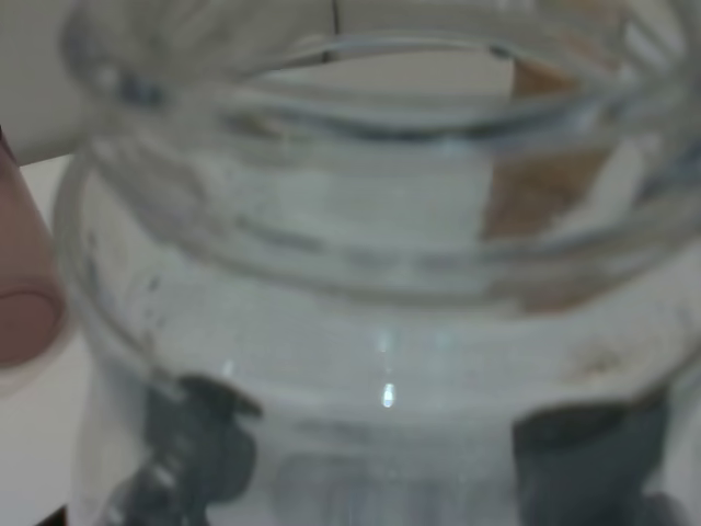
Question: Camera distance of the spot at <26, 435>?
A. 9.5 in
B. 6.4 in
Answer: A. 9.5 in

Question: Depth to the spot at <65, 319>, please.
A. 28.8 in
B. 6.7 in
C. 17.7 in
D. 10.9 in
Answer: D. 10.9 in

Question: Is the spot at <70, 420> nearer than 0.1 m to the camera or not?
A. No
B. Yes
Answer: A. No

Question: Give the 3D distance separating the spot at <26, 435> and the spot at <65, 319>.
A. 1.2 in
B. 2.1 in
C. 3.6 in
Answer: B. 2.1 in

